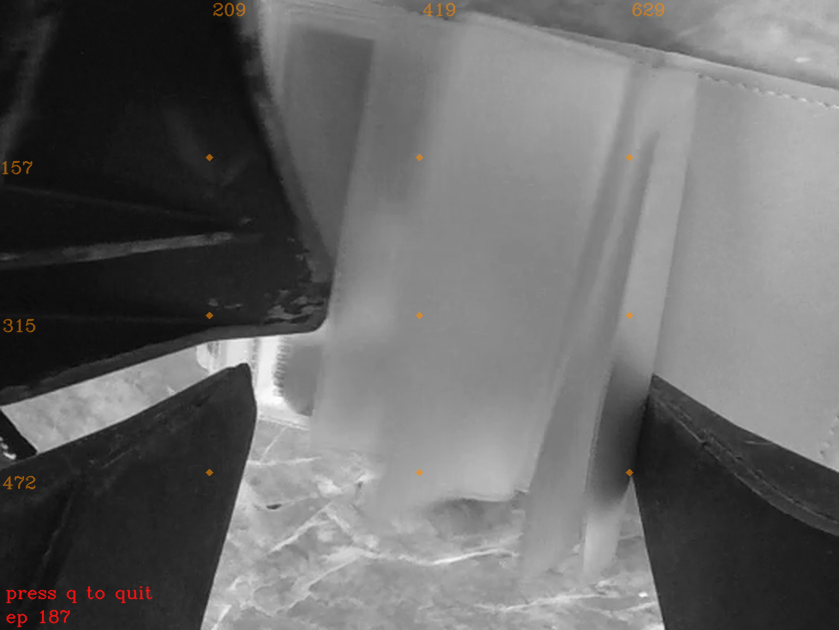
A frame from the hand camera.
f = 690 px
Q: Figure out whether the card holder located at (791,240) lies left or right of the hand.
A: Right
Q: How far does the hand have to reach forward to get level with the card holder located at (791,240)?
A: 0.9 inches
